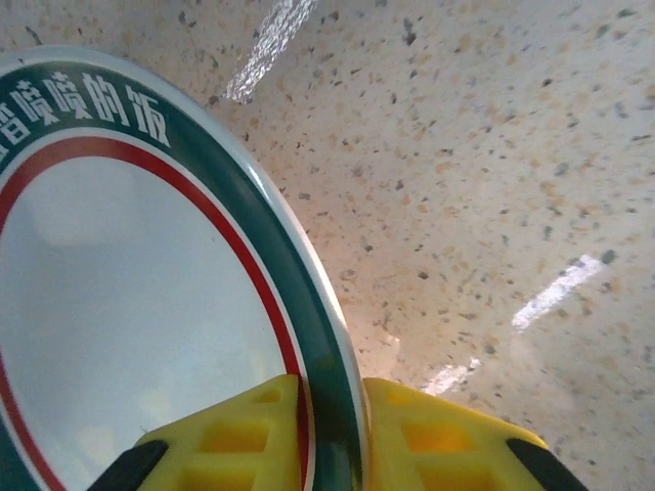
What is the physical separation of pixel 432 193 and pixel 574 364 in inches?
2.38

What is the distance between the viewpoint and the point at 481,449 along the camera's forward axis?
0.198ft

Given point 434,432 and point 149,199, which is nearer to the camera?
point 434,432

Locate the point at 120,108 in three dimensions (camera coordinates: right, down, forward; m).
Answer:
(-0.051, -0.035, 0.098)

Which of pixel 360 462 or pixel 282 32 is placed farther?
pixel 282 32

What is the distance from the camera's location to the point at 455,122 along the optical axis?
0.337ft

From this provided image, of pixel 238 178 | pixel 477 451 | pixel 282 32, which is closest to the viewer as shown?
pixel 477 451

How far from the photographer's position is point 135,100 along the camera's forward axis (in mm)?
93

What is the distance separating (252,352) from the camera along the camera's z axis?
111 mm

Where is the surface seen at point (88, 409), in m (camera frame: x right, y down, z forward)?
(-0.090, 0.060, 0.149)

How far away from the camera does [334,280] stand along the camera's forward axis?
0.119 m

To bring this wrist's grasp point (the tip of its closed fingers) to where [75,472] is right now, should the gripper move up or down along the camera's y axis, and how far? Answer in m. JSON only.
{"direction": "down", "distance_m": 0.053}

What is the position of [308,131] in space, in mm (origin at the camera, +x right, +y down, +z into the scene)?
(-6, -33, 112)

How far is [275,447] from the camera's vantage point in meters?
0.062

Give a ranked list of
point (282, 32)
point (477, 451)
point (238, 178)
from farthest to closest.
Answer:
point (282, 32), point (238, 178), point (477, 451)

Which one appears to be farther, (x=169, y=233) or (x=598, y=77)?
(x=169, y=233)

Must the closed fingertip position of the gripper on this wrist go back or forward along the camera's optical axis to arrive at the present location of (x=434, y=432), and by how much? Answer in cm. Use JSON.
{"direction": "back", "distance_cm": 2.2}

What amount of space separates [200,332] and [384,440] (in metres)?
0.076

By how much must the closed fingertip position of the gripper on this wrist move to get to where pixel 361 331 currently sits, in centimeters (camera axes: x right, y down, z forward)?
(0.8, -1.0, 2.8)

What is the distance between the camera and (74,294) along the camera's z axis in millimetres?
138

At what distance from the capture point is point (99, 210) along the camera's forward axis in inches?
4.85

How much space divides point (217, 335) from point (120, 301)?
0.039 meters

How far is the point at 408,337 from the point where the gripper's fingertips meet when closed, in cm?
3.4

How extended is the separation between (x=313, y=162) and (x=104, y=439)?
13.0cm

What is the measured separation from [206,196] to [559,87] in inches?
3.55

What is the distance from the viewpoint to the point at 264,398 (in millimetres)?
80

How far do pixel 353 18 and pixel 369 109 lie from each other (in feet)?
0.077
